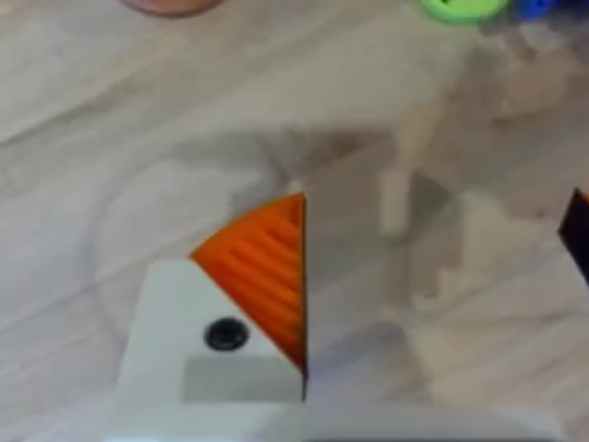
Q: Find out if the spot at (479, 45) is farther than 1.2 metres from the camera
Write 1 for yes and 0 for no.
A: 0
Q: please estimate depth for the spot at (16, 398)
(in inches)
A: 17.9 inches
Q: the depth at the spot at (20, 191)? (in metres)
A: 0.459 metres
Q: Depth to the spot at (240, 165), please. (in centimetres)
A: 46.6 centimetres
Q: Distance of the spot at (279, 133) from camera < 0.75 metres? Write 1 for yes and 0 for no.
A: 1
